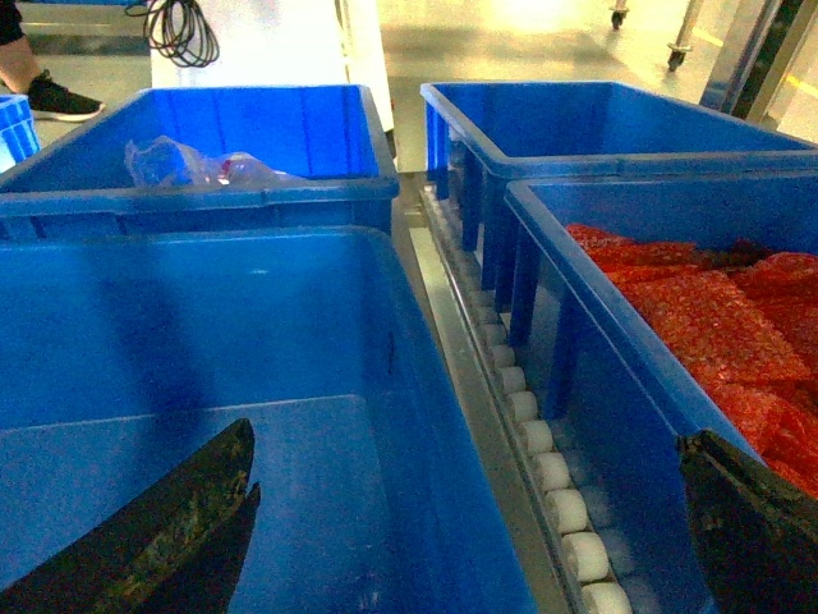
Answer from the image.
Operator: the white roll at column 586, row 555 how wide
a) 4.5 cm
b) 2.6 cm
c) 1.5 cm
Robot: b)
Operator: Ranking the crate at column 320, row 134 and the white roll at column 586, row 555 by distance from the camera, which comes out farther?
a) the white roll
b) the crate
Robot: b)
